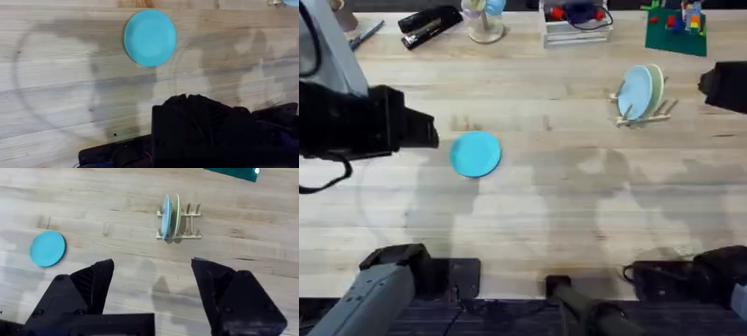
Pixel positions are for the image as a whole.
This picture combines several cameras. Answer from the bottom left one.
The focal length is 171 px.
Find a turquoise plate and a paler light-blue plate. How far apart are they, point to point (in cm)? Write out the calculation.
Turquoise plate: pixel (47, 248), depth: about 52.9 cm
Paler light-blue plate: pixel (166, 215), depth: about 42.5 cm
Offset in the image plane: about 36.8 cm
Depth offset = 52.9 - 42.5 = 10.4 cm
Total distance = sqrt(offset in the image plane^2 + depth offset^2) = sqrt(36.8^2 + 10.4^2) = 38.2 cm
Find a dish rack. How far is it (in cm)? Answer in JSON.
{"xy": [192, 219], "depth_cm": 50.0}
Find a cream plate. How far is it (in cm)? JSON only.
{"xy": [177, 215], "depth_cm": 39.1}
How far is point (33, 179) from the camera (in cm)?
60.3
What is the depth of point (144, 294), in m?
0.472
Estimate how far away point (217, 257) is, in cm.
47.2
